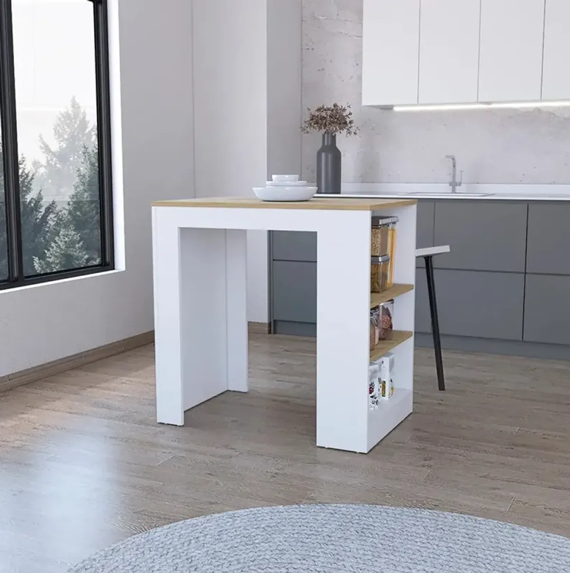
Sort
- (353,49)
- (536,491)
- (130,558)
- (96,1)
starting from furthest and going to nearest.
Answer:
(353,49) → (96,1) → (536,491) → (130,558)

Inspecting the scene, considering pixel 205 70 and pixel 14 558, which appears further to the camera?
pixel 205 70

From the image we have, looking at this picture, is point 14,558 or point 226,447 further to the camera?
point 226,447

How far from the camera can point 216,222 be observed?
10.0 feet

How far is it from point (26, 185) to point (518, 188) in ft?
9.47

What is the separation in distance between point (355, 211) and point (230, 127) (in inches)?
96.8

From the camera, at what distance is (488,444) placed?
9.88ft

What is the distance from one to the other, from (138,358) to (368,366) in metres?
1.95

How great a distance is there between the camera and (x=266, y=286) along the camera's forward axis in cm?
506

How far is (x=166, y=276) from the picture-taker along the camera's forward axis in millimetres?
3180

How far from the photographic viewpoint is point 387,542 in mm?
2170

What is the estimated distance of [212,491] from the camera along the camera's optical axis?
2543 mm

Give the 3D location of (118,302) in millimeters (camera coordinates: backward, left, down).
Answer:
(-4547, 961, 94)

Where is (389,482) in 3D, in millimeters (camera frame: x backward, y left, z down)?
(-2621, -347, 650)

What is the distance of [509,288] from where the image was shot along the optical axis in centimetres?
443

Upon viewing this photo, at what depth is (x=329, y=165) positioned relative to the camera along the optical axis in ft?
16.5

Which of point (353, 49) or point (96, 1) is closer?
point (96, 1)

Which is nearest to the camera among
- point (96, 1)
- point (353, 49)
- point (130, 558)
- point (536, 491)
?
point (130, 558)

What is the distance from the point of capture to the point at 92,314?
4336mm

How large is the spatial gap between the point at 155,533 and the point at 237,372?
1522 mm

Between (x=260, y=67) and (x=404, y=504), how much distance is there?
325 cm

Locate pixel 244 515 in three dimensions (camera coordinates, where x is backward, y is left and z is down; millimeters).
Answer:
(-2340, 119, 677)

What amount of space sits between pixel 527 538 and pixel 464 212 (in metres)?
2.55
